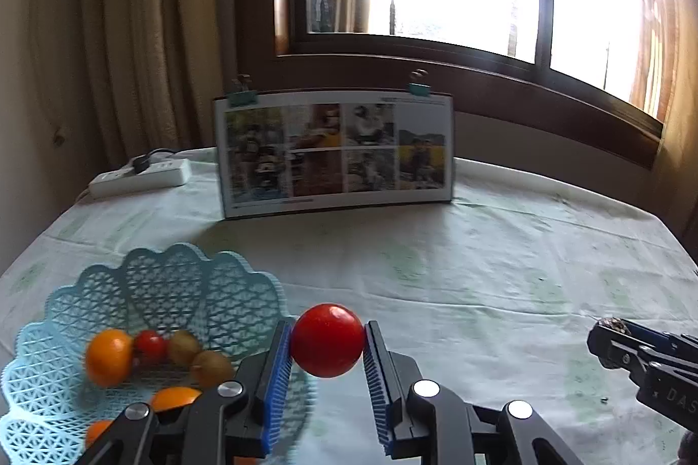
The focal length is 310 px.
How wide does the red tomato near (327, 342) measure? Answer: about 26 mm
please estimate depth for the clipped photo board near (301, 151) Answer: about 340 mm
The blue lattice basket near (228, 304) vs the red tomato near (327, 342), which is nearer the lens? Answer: the red tomato
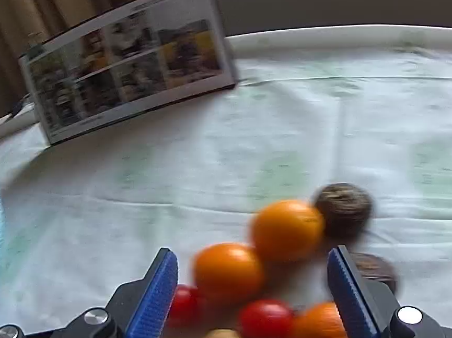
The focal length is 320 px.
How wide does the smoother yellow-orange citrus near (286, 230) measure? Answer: about 41 mm
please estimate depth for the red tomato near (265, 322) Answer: about 146 mm
